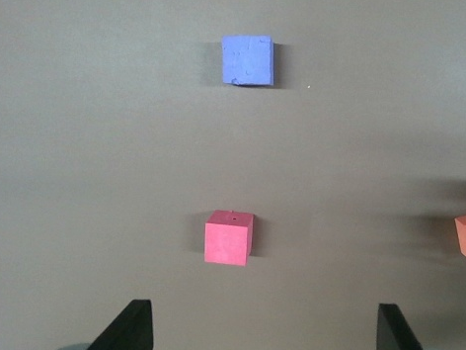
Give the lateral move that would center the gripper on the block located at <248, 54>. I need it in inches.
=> left: 1.7 inches
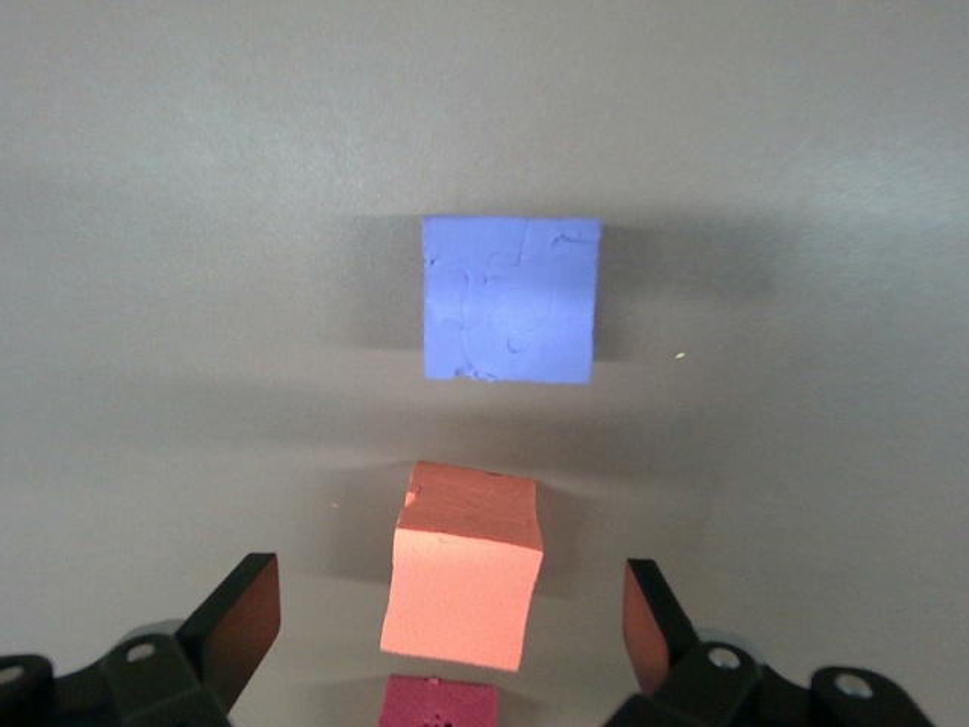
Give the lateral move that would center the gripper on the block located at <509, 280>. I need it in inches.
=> right: 0.7 inches
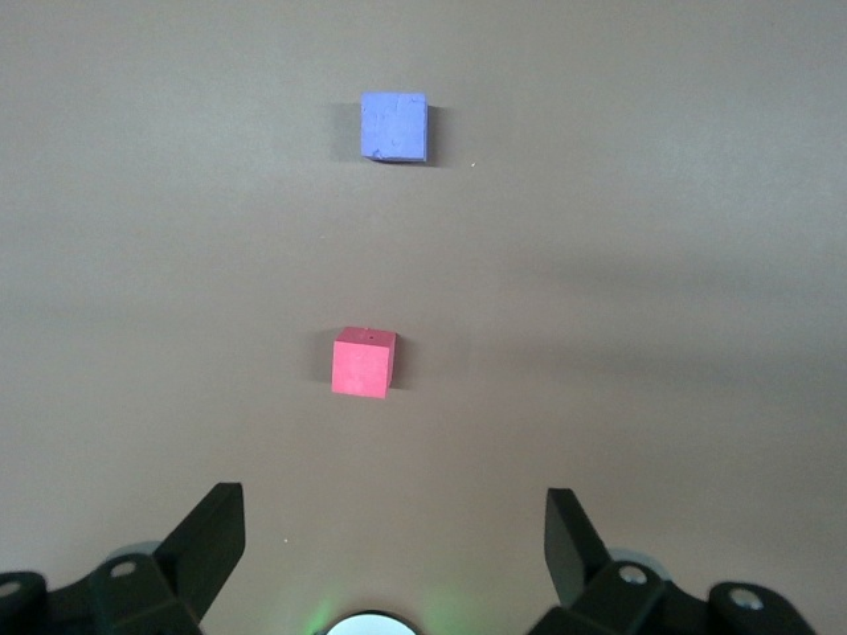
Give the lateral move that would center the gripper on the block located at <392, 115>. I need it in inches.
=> left: 0.9 inches
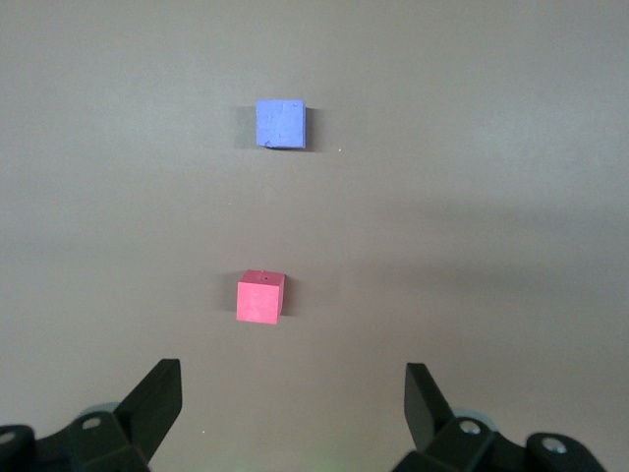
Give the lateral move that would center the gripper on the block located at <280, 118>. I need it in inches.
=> left: 1.5 inches
